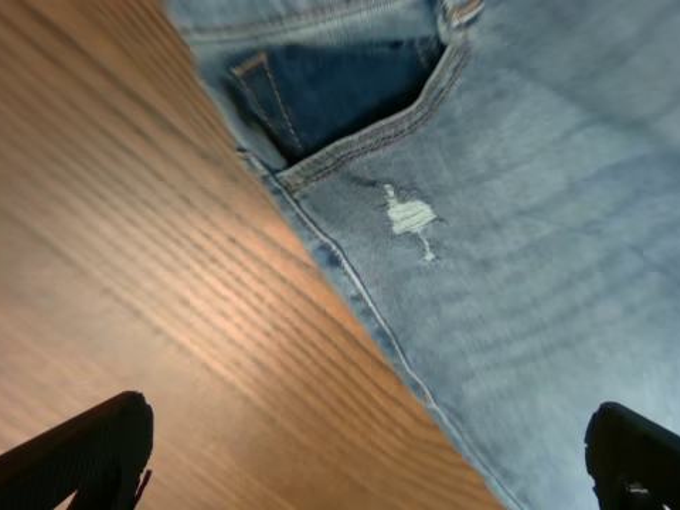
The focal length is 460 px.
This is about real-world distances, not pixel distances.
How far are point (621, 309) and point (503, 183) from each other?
9.7 centimetres

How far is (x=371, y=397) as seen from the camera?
239mm

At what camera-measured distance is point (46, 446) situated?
7.1 centimetres

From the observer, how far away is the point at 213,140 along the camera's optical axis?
17.9 centimetres

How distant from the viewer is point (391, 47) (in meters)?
0.166

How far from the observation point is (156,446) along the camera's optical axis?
0.249m

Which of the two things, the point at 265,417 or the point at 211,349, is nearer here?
the point at 211,349

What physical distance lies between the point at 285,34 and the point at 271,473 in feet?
0.738

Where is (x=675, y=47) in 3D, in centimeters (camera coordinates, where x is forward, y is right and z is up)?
(16.8, 13.0, 8.0)

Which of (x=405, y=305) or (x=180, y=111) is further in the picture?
(x=405, y=305)

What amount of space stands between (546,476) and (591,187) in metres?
0.187

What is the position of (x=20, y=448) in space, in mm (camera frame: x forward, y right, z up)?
(71, -47, -29)

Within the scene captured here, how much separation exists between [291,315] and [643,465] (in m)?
0.160

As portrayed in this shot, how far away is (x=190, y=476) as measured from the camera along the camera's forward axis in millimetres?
261

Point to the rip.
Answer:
(411, 217)

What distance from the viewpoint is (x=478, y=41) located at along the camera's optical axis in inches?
6.52

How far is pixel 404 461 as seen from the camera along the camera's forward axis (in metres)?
0.262

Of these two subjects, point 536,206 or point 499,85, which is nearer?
point 499,85
